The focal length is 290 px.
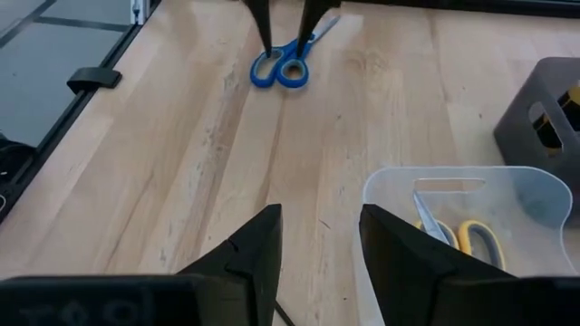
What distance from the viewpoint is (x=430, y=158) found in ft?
0.981

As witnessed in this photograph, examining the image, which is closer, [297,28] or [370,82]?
[370,82]

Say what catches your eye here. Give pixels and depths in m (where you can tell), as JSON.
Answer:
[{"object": "clear plastic box", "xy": [535, 196]}, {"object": "yellow-handled scissors", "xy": [468, 236], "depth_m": 0.239}]

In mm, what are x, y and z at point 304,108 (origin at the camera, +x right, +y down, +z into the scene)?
(14, -64, 337)

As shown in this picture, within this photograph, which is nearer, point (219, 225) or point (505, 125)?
point (219, 225)

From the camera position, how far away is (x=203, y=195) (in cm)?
27.6

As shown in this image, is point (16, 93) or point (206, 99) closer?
point (206, 99)

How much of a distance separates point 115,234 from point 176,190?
63 mm

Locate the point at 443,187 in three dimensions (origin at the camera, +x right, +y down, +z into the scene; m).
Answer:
(0.145, 0.023, 0.278)

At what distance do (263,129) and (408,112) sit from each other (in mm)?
166

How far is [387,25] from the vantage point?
0.427 meters

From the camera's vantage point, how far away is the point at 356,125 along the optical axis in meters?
0.323

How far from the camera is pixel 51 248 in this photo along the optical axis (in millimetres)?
248

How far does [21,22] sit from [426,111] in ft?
8.375

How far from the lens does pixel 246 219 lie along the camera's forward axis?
0.262m

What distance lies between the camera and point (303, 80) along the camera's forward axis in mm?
349

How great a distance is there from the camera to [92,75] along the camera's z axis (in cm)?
35.5
